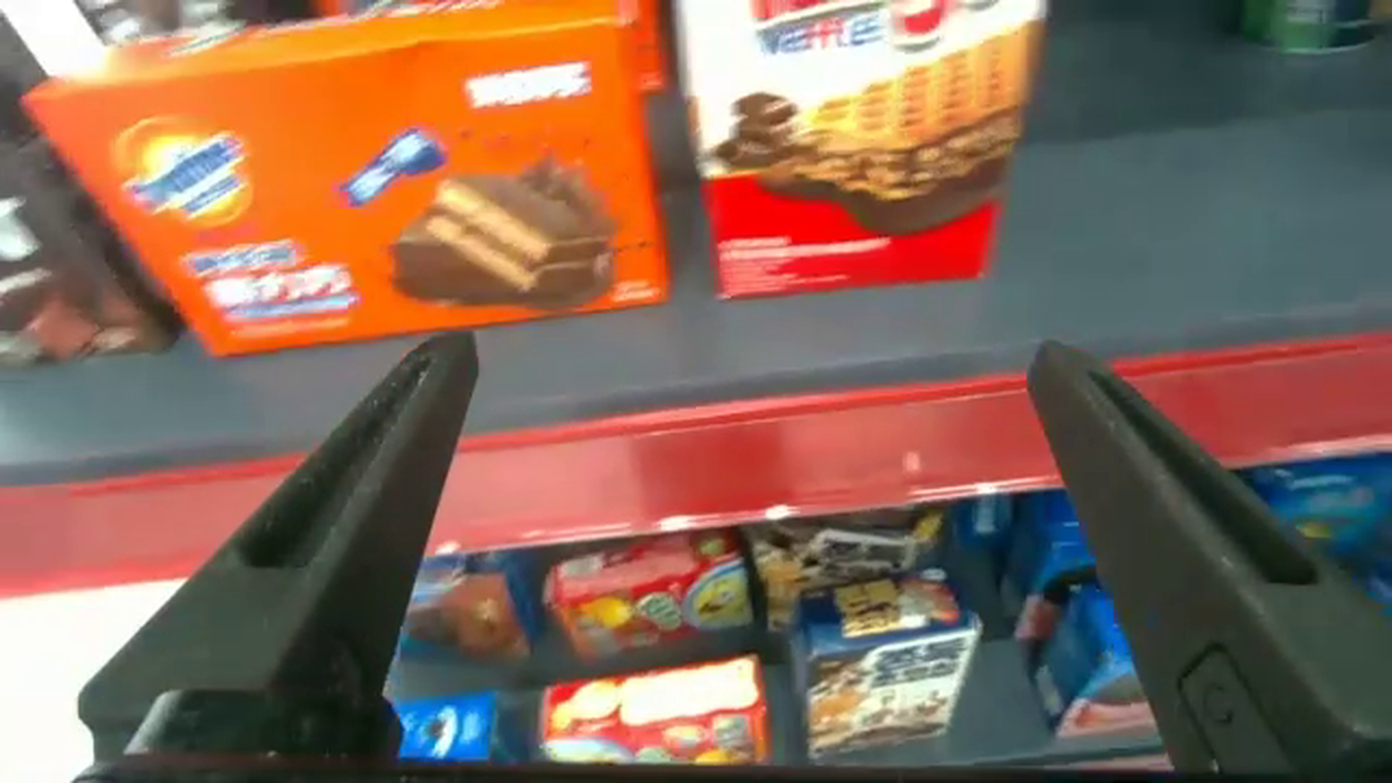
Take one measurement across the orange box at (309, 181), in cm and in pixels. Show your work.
Actual size ≈ 18.2 cm
Edges: (100, 207), (644, 142)
Size in the image = √((644 − 100)² + (207 − 142)²) = 548 px
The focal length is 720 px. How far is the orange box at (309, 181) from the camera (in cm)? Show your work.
Depth = focal length × actual size ÷ size in the image = 720 × 18.2 ÷ 548 = 23.9 cm
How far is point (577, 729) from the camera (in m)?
0.514
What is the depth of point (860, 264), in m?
0.254
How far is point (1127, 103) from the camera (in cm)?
34.9
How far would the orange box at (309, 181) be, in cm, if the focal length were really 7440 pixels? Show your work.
Depth = focal length × actual size ÷ size in the image = 7440 × 18.2 ÷ 548 = 247.1 cm
